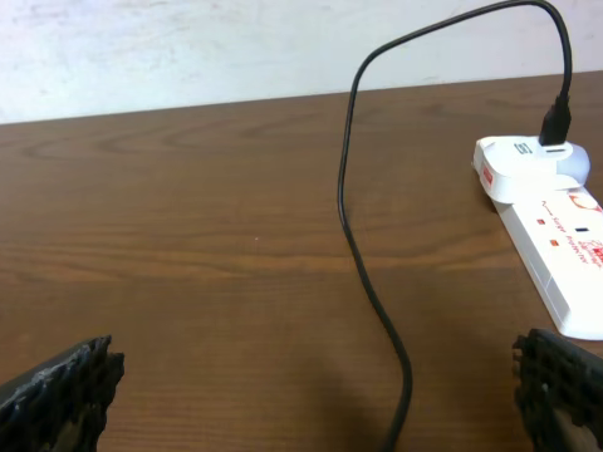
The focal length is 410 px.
In this picture, how far from the camera is the spot at (293, 62)?
A. 557 mm
B. 972 mm
Answer: A.
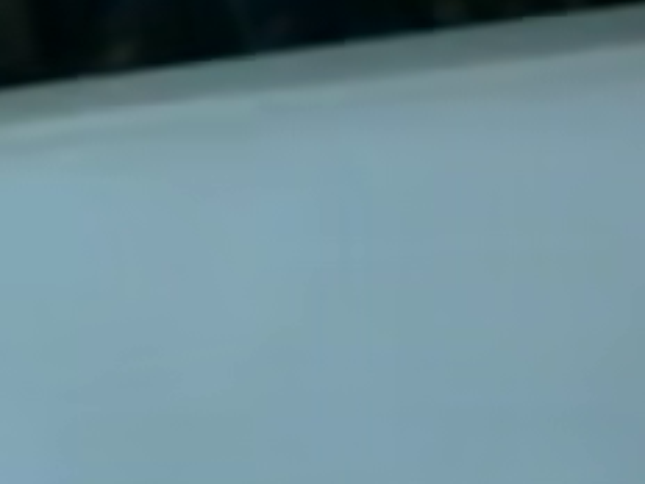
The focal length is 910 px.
In this picture, how far from the camera is the spot at (212, 137)?
A. 145 mm
B. 76 mm
C. 522 mm
D. 275 mm
Answer: C.
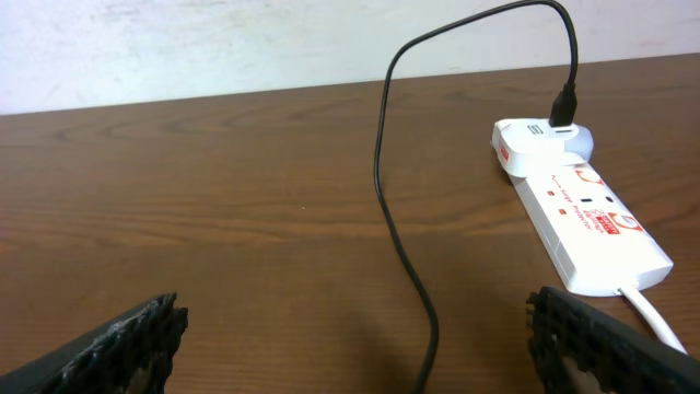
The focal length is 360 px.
In this picture, how far from the camera is the spot at (359, 126)?
A. 318 mm
B. 678 mm
C. 464 mm
Answer: C.
